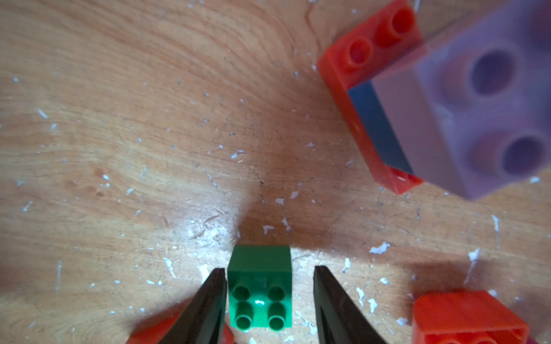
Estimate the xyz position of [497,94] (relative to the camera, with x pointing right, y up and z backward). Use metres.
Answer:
(0.042, 0.013, -0.036)

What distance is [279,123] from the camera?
3.86 inches

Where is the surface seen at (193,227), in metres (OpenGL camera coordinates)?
(-0.044, -0.032, -0.111)

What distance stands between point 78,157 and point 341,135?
14.1 cm

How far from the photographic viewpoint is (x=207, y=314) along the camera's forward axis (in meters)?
0.07

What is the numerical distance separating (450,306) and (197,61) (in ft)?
0.57

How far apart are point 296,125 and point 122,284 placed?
5.47 inches

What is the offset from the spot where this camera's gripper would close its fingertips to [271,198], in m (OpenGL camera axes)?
(0.000, 0.035, -0.011)

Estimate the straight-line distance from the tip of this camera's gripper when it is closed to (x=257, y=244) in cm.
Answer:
2.0

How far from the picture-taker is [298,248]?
0.11 metres

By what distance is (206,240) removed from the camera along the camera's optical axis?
0.11 metres

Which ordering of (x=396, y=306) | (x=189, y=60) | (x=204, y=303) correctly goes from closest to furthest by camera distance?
(x=204, y=303)
(x=189, y=60)
(x=396, y=306)

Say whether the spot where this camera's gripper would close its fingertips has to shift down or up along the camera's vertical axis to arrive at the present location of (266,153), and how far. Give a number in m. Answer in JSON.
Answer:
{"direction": "up", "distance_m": 0.058}

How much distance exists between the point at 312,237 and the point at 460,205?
81mm

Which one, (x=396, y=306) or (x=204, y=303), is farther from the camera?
(x=396, y=306)

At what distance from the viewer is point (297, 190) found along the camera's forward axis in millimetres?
105

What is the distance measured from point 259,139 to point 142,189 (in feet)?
0.23

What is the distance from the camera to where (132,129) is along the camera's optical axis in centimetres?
10.1

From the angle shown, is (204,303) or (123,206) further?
(123,206)

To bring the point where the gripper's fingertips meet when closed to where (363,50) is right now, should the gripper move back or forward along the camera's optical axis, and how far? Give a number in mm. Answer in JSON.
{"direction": "back", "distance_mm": 24}

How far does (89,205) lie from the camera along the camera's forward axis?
0.362 ft

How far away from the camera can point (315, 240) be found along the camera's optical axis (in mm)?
110

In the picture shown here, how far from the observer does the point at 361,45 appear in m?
0.07

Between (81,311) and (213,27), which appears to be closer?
(213,27)

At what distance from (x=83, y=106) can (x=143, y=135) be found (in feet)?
0.11

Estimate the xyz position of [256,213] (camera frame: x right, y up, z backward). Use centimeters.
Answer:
(-0.7, -2.4, -10.8)

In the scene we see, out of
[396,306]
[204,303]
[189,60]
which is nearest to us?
[204,303]
